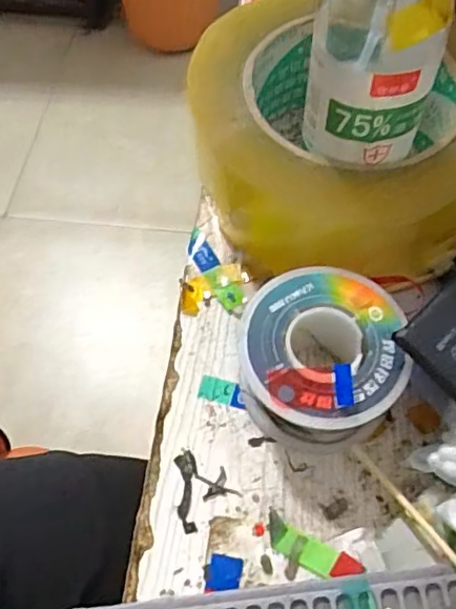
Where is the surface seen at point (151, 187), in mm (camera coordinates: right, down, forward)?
(-153, -235, 1200)

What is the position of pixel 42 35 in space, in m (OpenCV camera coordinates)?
(-0.447, -0.649, 1.439)

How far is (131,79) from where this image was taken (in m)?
1.348

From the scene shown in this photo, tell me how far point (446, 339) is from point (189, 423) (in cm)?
9.0

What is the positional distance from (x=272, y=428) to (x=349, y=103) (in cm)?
10.9

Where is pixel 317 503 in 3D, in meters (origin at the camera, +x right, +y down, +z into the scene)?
(0.029, 0.064, 0.193)

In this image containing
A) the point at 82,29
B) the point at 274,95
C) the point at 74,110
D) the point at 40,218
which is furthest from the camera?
the point at 82,29

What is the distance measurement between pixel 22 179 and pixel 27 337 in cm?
35.0

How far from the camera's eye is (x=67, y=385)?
0.999m

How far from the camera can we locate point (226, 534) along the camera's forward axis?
0.623 ft

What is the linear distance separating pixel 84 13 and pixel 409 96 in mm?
1492

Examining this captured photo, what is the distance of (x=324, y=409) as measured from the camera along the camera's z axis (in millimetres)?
177

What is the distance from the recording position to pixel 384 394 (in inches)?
7.00

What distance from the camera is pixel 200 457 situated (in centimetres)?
20.2

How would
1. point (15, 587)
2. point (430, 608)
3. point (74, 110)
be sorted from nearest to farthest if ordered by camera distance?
point (430, 608)
point (15, 587)
point (74, 110)

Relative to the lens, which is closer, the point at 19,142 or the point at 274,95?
the point at 274,95

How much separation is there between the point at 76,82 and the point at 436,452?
1.361m

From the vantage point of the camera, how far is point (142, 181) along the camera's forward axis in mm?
1210

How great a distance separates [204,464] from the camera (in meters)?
0.200

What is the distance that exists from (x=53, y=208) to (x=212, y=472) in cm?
106.5

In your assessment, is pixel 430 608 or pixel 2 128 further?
pixel 2 128

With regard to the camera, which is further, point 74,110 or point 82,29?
point 82,29

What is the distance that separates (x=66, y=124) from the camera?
1.301m
